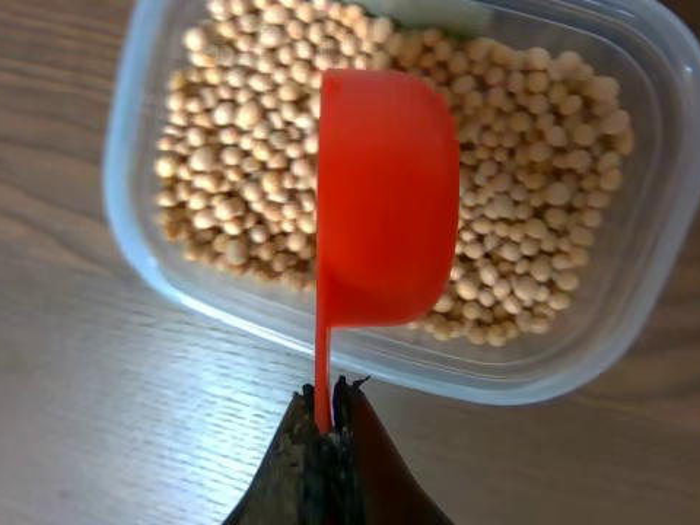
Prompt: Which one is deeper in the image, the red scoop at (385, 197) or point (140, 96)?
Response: That's point (140, 96).

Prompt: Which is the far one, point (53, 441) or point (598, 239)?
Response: Farther: point (53, 441)

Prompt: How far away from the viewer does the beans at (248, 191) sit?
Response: Depth: 152 mm.

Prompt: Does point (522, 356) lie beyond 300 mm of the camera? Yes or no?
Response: no

